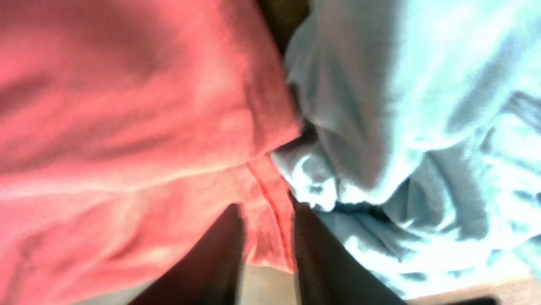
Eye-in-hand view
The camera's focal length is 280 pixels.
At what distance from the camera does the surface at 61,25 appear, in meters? The depth is 0.112 meters.
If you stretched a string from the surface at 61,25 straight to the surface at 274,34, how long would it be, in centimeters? My estimate is 8.8 centimeters.
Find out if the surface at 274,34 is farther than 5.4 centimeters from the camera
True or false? true
